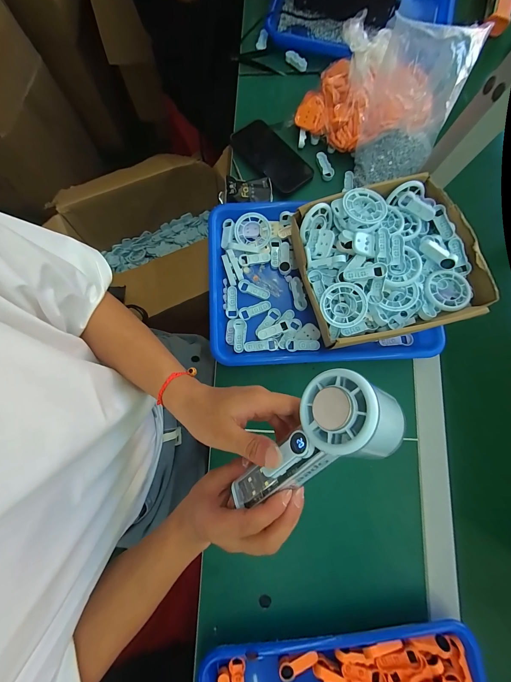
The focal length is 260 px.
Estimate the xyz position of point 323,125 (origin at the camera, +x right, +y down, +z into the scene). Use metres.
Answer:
(0.109, -0.350, 0.422)

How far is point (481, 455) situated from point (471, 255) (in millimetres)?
556

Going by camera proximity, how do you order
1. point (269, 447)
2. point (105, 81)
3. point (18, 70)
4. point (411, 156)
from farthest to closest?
1. point (105, 81)
2. point (18, 70)
3. point (411, 156)
4. point (269, 447)

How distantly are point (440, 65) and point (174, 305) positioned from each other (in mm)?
558

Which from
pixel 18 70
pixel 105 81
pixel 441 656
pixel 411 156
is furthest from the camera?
pixel 105 81

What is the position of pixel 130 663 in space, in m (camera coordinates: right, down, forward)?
(-0.271, 0.691, 0.565)

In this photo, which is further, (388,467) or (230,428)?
(388,467)

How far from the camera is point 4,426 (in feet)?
0.505

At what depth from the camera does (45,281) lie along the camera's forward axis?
218mm

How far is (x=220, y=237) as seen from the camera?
416mm

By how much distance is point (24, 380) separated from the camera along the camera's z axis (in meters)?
0.167

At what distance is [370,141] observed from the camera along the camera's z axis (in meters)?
0.407

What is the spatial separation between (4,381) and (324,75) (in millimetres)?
602

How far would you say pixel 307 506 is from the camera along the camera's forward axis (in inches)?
15.19

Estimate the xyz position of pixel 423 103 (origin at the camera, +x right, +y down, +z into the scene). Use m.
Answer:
(0.243, -0.345, 0.381)

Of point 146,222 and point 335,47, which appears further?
point 146,222

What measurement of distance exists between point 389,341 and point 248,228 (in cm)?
27.7

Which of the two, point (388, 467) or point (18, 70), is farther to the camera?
point (18, 70)

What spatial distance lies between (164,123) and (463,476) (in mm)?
1616

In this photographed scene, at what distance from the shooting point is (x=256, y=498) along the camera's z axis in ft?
0.731

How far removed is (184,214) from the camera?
83.4 cm

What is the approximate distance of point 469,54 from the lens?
0.996 ft

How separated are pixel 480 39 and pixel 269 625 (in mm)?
735
